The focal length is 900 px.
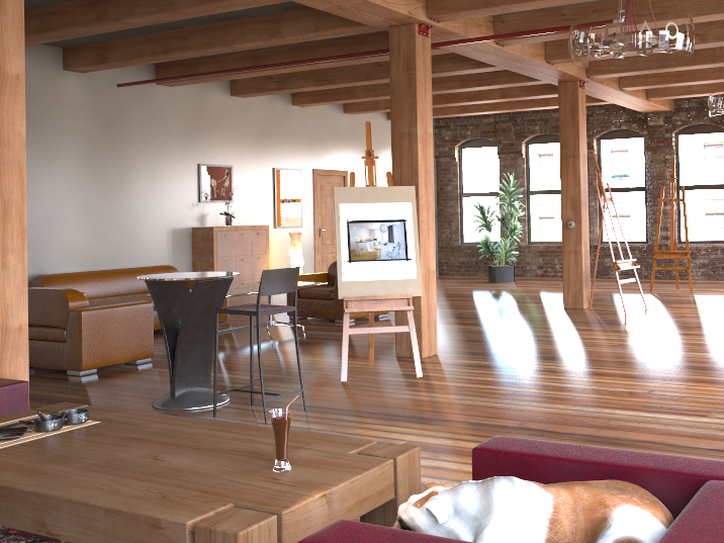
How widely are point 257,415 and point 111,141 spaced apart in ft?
20.7

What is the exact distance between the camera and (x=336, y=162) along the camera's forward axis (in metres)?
15.5

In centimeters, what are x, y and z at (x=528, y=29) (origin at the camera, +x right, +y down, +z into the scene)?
(171, -249, 901)

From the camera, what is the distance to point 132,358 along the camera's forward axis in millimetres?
8355

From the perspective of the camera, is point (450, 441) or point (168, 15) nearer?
point (450, 441)

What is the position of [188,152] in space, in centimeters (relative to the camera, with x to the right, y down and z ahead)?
(-240, -166, 1249)

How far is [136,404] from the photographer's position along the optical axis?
6.63 m

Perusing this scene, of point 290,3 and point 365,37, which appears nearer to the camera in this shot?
point 290,3

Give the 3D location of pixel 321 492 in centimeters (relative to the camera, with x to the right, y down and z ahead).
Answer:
(-11, 61, 256)

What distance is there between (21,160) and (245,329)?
5.38m

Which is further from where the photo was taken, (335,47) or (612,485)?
(335,47)

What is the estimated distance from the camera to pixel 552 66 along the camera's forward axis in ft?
34.9

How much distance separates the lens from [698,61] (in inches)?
427

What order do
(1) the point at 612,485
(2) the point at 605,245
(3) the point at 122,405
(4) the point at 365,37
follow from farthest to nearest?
(2) the point at 605,245
(4) the point at 365,37
(3) the point at 122,405
(1) the point at 612,485

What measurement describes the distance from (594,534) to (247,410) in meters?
4.29

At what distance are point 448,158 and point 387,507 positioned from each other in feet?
51.7

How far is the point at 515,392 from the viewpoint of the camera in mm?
6589

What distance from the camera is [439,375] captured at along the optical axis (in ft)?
24.2

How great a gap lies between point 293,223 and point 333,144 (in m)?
1.80

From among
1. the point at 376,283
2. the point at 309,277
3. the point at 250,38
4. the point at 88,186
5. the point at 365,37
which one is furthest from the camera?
the point at 309,277

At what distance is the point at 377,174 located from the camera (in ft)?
54.4

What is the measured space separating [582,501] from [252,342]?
170 inches

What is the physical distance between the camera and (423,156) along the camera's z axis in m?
8.22
